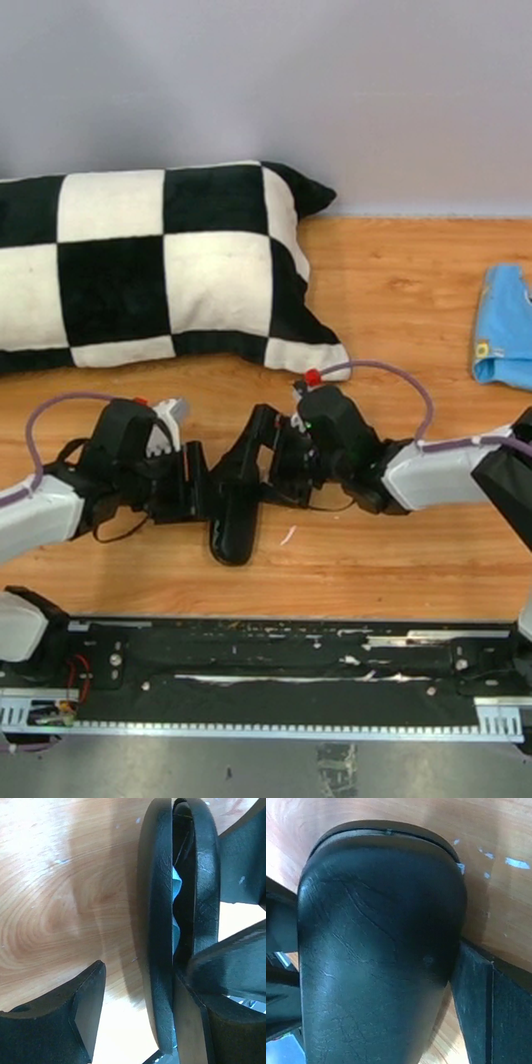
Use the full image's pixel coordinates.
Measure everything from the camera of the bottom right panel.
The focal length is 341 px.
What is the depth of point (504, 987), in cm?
8.9
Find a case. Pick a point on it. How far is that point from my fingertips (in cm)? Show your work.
Where the fingertips would meet: pixel (347, 941), depth ≈ 14.9 cm
Case: pixel (377, 954), depth ≈ 12.4 cm
Forward = object depth - fingertip depth = 12.4 - 14.9 = -2.5 cm
Right of the fingertips ≈ 1.2 cm
Down from the fingertips ≈ 0.1 cm
Total distance = √(forward² + right² + down²) = √((-2.5)² + 1.2² + 0.1²) = 2.8 cm
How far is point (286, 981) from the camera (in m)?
0.16
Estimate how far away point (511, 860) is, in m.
0.12
